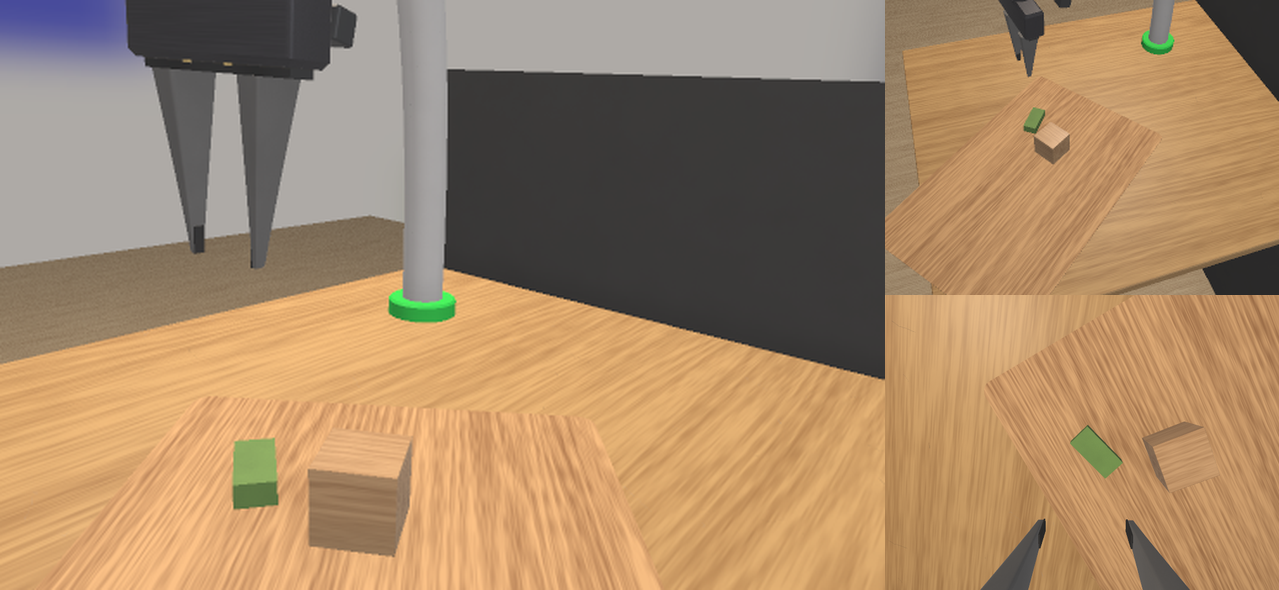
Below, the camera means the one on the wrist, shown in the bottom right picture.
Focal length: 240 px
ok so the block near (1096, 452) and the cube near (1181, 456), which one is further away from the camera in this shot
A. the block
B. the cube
A.

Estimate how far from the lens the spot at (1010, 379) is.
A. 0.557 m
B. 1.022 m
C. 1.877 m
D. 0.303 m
D.

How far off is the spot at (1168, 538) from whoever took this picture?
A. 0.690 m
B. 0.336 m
B.

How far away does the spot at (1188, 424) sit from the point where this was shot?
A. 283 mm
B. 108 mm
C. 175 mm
A.

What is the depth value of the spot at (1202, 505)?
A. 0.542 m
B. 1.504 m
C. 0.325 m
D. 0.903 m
C.

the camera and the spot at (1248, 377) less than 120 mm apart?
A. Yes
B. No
B.

